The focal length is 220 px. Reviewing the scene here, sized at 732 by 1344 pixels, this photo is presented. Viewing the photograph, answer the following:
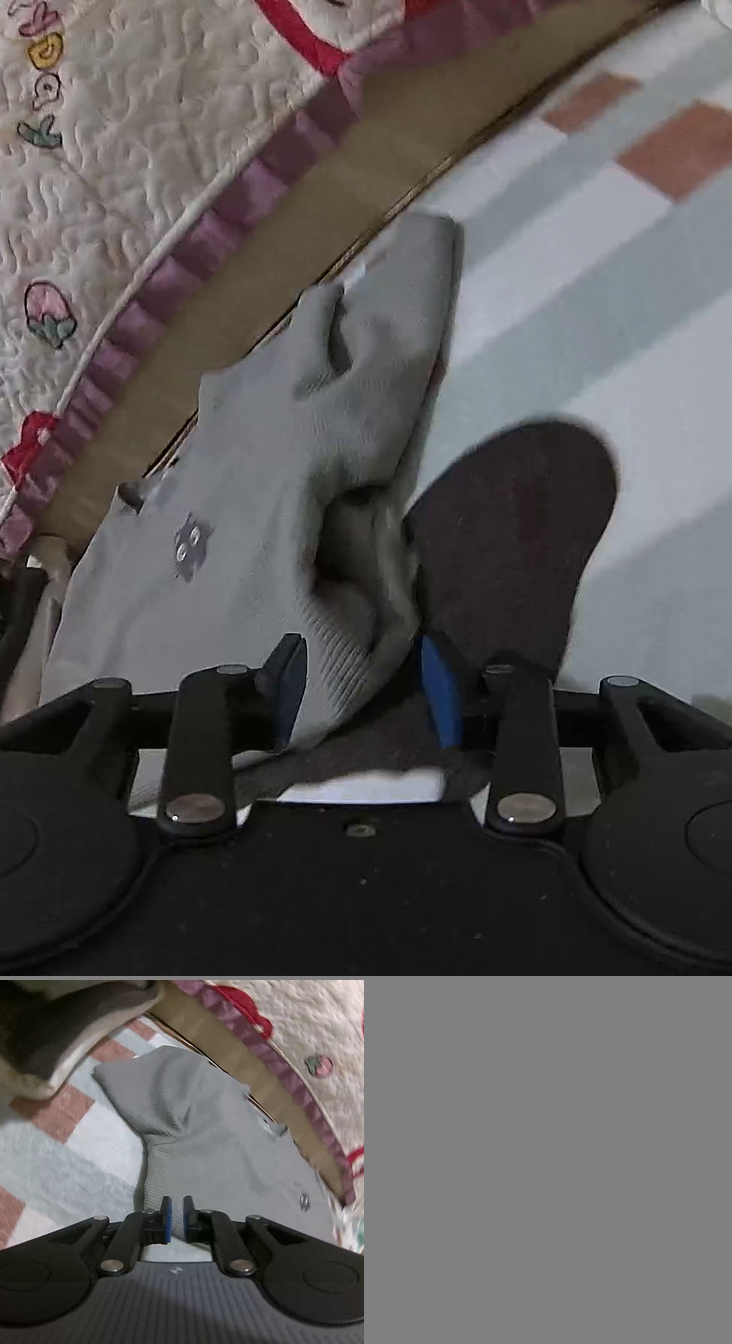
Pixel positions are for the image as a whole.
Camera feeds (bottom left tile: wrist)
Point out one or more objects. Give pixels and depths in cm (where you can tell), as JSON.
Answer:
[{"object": "grey knitted garment", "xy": [202, 1133]}, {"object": "brown side board", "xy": [255, 1065], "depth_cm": 47.4}]

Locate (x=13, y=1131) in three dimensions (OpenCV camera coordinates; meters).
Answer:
(-0.156, -0.026, 0.159)

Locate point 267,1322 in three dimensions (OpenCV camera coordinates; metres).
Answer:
(0.021, 0.039, 0.039)

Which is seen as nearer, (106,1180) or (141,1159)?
(106,1180)

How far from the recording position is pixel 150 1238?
0.324ft

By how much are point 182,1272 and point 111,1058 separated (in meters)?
0.31

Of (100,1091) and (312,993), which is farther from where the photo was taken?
(312,993)

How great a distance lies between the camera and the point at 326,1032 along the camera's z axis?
35.7 centimetres

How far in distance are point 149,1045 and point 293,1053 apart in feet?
1.08

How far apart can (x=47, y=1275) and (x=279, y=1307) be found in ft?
0.21

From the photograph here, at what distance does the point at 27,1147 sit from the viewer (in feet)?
0.54

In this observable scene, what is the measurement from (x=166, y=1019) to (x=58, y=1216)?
0.46m

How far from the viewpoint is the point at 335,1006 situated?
0.30 meters

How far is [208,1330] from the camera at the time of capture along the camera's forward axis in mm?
39

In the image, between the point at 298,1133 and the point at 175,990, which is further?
the point at 298,1133

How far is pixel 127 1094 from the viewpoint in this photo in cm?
26.2

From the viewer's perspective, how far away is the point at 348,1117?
0.50 meters

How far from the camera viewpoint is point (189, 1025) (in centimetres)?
43.0
